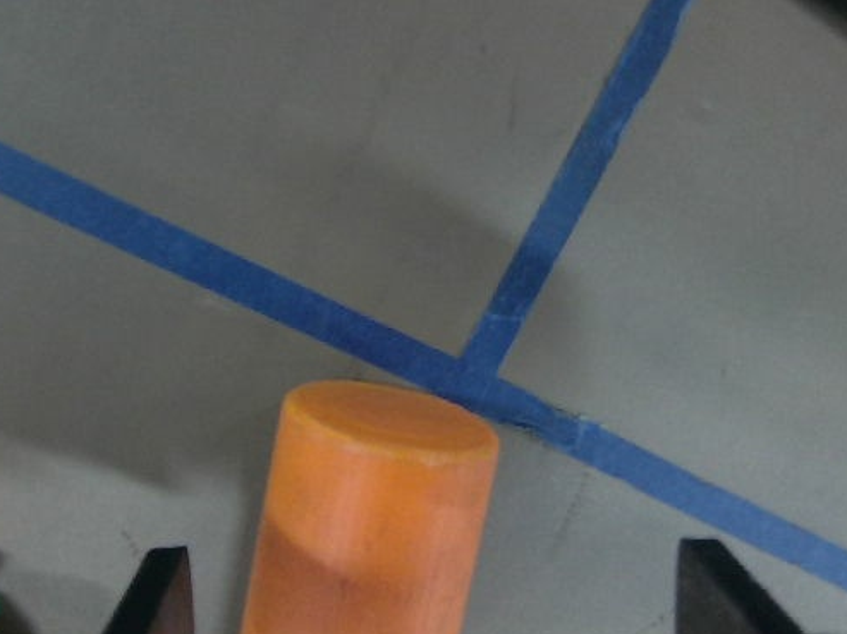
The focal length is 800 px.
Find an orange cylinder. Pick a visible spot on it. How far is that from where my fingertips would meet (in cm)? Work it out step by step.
Where the fingertips would meet: pixel (427, 562), depth ≈ 16.0 cm
Orange cylinder: pixel (382, 475), depth ≈ 14.8 cm
Forward = object depth − fingertip depth = 14.8 − 16.0 = -1.2 cm
Right of the fingertips ≈ -0.9 cm
Down from the fingertips ≈ -2.1 cm
Distance = √(forward² + right² + down²) = √((-1.2)² + (-0.9)² + (-2.1)²) = 2.6 cm
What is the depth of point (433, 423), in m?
0.163
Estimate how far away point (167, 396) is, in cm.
18.3
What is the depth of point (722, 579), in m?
0.127
